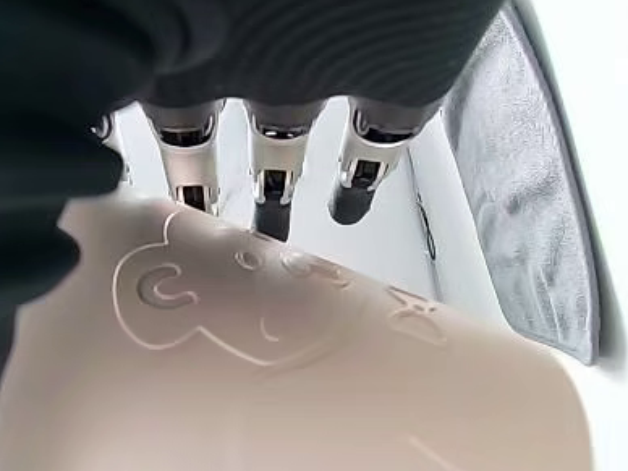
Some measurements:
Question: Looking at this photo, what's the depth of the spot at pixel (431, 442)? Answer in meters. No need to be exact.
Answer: About 0.10 meters from the camera.

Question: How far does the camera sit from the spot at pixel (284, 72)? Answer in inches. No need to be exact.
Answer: Close to 3 inches.

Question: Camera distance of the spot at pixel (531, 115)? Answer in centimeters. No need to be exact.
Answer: The camera is 37 centimeters from the spot at pixel (531, 115).

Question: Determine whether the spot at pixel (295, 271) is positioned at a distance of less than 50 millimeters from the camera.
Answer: No.

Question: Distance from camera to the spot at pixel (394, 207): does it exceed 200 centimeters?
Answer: No.

